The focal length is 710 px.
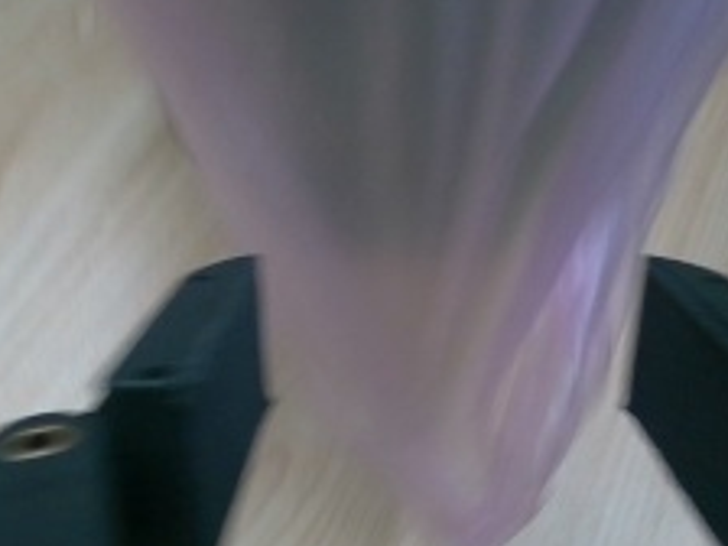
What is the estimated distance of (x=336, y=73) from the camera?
0.232 meters

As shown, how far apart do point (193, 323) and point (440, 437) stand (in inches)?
3.95

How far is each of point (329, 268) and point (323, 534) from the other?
76 millimetres

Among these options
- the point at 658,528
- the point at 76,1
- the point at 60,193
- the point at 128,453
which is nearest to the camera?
the point at 128,453

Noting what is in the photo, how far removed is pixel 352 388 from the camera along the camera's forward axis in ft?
0.583

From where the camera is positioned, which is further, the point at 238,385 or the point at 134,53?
the point at 134,53

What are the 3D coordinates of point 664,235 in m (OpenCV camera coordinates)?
(0.096, -0.012, 0.221)

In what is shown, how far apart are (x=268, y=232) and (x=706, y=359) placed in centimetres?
14.6

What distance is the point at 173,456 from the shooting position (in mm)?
73

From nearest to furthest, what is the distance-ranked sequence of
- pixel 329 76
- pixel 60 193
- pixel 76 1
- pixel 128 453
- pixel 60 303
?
pixel 128 453 → pixel 60 303 → pixel 60 193 → pixel 329 76 → pixel 76 1

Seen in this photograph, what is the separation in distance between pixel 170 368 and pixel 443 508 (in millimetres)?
104

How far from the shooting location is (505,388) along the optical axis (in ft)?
0.596

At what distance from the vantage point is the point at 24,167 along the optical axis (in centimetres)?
21.4

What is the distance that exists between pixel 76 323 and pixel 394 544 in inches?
3.84

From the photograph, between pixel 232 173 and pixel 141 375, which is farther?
pixel 232 173

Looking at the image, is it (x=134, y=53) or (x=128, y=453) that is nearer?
(x=128, y=453)

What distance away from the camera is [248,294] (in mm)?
96

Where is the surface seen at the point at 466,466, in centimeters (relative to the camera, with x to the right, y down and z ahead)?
(2.5, 4.7, 16.7)

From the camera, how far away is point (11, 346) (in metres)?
0.177

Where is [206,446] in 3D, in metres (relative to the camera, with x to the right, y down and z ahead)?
(-0.017, 0.019, 0.076)

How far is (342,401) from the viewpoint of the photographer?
6.91 inches

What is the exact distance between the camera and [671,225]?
225 millimetres

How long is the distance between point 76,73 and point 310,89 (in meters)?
0.080
